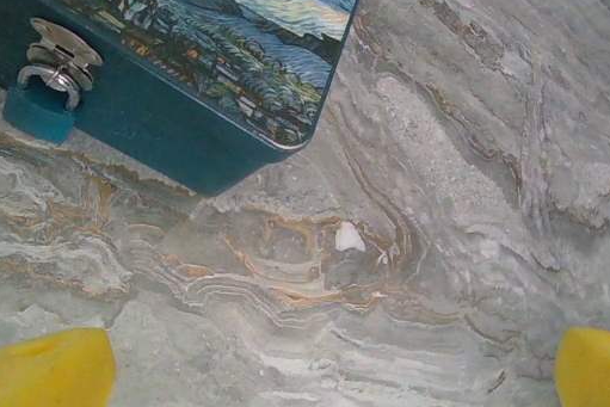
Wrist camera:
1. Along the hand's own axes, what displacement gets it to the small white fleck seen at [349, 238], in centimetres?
Shift 1.3 cm to the right, 8.0 cm down and 16.2 cm forward.
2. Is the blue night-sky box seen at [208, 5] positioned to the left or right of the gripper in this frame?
Going by the photo, left.
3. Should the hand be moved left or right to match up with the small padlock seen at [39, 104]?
Pretty sure it's left.
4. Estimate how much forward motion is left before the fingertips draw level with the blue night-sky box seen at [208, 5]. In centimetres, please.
10.8 cm or so.
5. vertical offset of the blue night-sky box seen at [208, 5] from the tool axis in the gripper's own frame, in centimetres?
It's 5.4 cm up in the gripper's frame.
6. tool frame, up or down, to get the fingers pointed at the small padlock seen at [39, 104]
To aim directly at the small padlock seen at [39, 104], the end effector must shift, in its own frame, up.
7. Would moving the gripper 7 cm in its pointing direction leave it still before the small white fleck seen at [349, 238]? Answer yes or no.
yes
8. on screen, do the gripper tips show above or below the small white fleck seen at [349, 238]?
The gripper tips appear below the small white fleck seen at [349, 238] in the photo.
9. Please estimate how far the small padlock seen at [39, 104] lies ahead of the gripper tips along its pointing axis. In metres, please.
Looks like 0.093 m.
